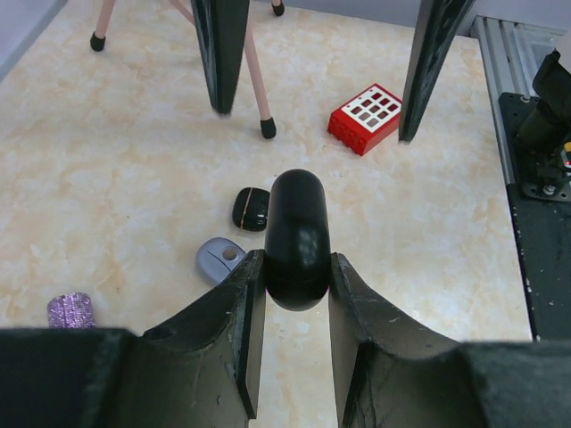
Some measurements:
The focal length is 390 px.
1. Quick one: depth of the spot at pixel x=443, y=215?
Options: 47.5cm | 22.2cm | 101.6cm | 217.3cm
47.5cm
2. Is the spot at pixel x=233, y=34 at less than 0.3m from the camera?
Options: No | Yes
Yes
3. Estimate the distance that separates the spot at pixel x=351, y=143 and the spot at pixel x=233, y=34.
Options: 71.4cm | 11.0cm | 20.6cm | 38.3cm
38.3cm
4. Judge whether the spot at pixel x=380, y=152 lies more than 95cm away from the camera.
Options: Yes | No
No
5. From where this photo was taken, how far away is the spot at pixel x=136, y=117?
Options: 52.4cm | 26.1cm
52.4cm
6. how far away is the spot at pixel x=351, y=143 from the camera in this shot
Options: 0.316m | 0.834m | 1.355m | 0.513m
0.513m
